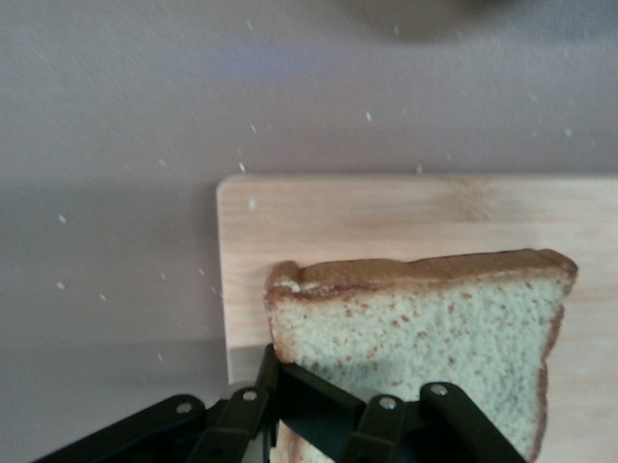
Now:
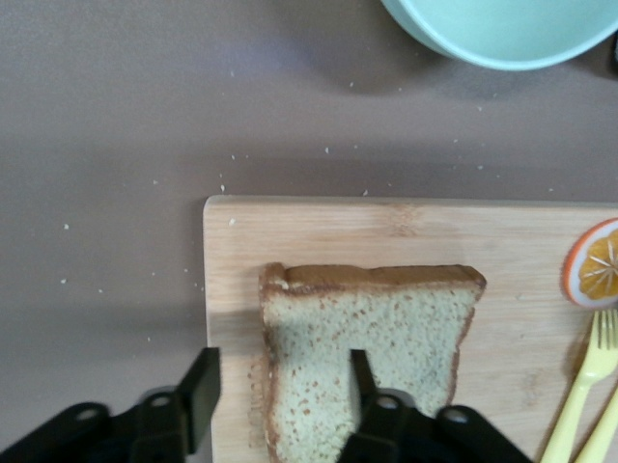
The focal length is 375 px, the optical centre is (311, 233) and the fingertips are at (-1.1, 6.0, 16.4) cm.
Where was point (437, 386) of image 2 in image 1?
[520, 416]
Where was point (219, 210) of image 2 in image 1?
[237, 192]
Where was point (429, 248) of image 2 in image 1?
[507, 235]
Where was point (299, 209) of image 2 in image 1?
[337, 189]
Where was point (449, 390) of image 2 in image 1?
[538, 421]
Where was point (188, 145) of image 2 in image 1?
[199, 114]
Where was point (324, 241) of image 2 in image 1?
[370, 228]
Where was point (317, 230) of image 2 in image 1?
[359, 214]
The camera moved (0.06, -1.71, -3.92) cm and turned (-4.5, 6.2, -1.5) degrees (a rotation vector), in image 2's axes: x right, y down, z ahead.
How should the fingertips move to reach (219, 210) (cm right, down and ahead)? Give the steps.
Same point in image 1: (237, 192)
Lens distortion: small
With the camera's turn undone = (237, 192) rotated by (4.5, -6.2, 1.5) degrees = (194, 158)
Disparity in y = 158 − 210 = -52 px
Pixels from centre = 158 − 233 = -75 px
Depth = (focal length × move down − pixels from centre × move ahead) ÷ disparity = (375 × (-1.71) − (-75) × (-3.92)) ÷ (-52) = (-641.25 − 294) ÷ (-52) = -935.25 ÷ (-52) = 18.0 cm
Right of the camera = (x − centre x) × depth ÷ focal length = (219 − 311) × 18.0 ÷ 375 = -4.4 cm
Down from the camera = (y − centre y) × depth ÷ focal length = (210 − 233) × 18.0 ÷ 375 = -1.1 cm
From the fingertips = (right, down, depth) − fingertips = (-4.4, -1.1, 18.0) − (-1.1, 6.0, 16.4) = (-3.3, -7.1, 1.6) cm
Is that point where the fingertips would close? no
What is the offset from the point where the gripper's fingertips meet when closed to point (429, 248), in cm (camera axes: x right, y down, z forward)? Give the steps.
Same point in image 1: (507, 235)
Lens distortion: small
With the camera's turn undone = (507, 235) rotated by (4.5, -6.2, 1.5) degrees = (459, 210)
Disparity in y = 210 − 248 = -38 px
Pixels from centre = 210 − 233 = -23 px
Depth = (focal length × move down − pixels from centre × move ahead) ÷ disparity = (375 × (-1.71) − (-23) × (-3.92)) ÷ (-38) = (-641.25 − 90.16) ÷ (-38) = -731.41 ÷ (-38) = 19.2 cm
Right of the camera = (x − centre x) × depth ÷ focal length = (429 − 311) × 19.2 ÷ 375 = 6.0 cm
Down from the camera = (y − centre y) × depth ÷ focal length = (248 − 233) × 19.2 ÷ 375 = 0.8 cm
From the fingertips = (right, down, depth) − fingertips = (6.0, 0.8, 19.2) − (-1.1, 6.0, 16.4) = (7.1, -5.2, 2.8) cm
Is that point where the fingertips would close? no
